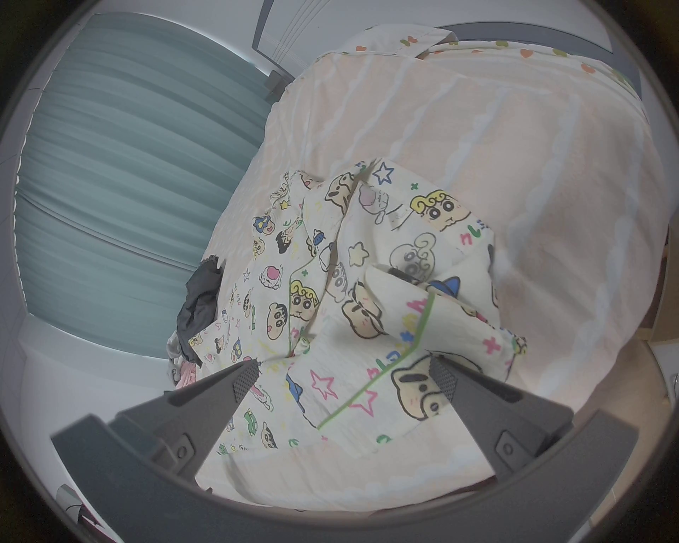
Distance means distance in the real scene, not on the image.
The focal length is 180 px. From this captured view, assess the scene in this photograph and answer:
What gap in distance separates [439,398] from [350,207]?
17.6 centimetres

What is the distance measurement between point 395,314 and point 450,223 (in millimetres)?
84

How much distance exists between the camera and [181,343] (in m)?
0.45

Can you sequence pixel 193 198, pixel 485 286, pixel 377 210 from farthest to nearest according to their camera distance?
pixel 193 198
pixel 377 210
pixel 485 286

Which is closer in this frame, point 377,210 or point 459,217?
point 459,217

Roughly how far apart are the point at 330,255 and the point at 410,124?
18.1 cm

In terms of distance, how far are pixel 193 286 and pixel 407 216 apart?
624mm

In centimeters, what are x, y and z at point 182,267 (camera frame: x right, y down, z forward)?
(-145.0, -3.3, 137.0)

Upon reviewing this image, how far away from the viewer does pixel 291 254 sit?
24.9 cm

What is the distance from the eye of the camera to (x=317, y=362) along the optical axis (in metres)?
0.13

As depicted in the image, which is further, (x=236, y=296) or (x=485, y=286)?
(x=236, y=296)

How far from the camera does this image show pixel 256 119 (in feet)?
3.55

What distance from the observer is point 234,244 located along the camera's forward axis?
0.55 m

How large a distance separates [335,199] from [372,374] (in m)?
0.16

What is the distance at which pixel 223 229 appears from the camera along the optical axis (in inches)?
33.92

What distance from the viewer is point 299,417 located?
148mm

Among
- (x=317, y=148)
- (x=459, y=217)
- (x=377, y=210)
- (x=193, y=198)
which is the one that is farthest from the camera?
(x=193, y=198)

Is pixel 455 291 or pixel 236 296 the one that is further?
pixel 236 296

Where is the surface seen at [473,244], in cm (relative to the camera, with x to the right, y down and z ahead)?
(9.4, -1.9, 11.0)

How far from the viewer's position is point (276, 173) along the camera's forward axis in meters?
0.44

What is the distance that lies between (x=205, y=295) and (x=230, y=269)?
132 mm

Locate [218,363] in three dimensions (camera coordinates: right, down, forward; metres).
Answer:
(-0.293, 0.224, 0.367)

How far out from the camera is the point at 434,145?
145 mm
